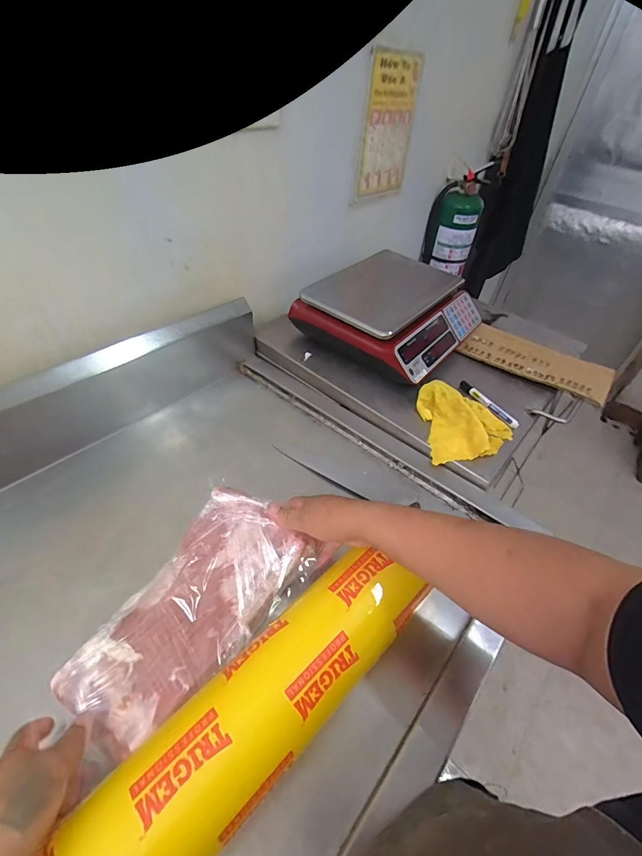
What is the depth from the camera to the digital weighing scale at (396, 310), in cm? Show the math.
Edges: (305, 288), (447, 357)
Real span across the view ≈ 36.4 cm
Span in pixels = √((447 − 305)² + (357 − 288)²) = 158 px
Focal length ≈ 370 px
Distance = focal length × real span / span in pixels = 370 × 36.4 / 158 = 85.2 cm
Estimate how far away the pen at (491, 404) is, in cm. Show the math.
Edges: (459, 383), (518, 426)
Real span across the view ≈ 14.3 cm
Span in pixels = √((518 − 459)² + (426 − 383)²) = 73 px
Distance = focal length × real span / span in pixels = 370 × 14.3 / 73 = 72.5 cm
